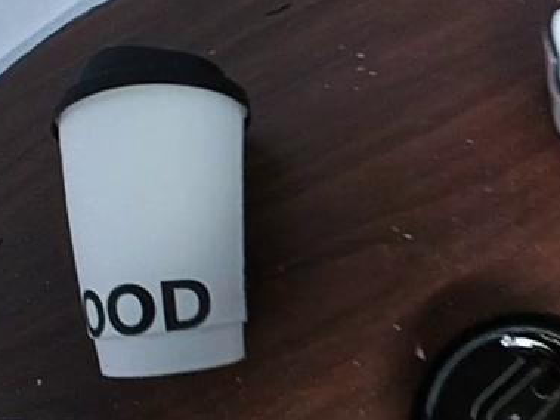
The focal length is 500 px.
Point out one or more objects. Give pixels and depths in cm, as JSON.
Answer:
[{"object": "takeout coffee cup", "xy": [152, 240], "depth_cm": 17.0}, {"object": "loose black lid", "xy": [517, 414], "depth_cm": 18.1}]

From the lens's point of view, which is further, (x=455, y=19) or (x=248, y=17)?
(x=248, y=17)

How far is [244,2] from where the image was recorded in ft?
0.929

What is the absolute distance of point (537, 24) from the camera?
0.782 ft

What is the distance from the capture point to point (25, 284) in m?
0.261

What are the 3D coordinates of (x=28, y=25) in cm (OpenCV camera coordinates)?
(-19.3, -14.0, 33.1)

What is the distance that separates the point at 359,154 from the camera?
0.238 m

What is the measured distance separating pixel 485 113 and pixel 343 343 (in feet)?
0.433

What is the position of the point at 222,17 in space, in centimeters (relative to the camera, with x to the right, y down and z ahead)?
(-3.6, -11.5, 28.3)

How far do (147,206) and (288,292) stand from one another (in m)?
0.085

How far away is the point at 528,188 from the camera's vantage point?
215 mm

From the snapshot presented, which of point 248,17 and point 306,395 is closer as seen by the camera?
point 306,395

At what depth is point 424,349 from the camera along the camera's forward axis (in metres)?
0.205

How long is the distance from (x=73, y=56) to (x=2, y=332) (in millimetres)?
179

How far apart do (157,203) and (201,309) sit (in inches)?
1.58

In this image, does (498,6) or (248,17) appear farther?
(248,17)

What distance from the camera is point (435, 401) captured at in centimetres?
17.9

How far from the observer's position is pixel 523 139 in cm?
22.2
